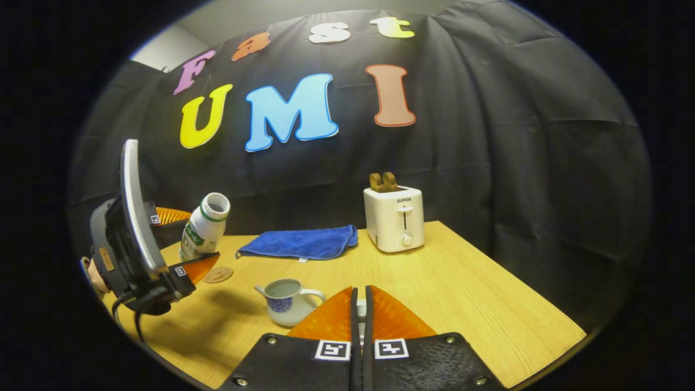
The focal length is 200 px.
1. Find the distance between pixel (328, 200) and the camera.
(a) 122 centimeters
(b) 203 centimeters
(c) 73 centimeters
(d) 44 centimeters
(c) 73 centimeters
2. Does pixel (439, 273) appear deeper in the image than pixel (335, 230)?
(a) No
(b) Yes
(a) No
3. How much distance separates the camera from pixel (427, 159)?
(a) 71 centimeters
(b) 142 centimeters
(a) 71 centimeters
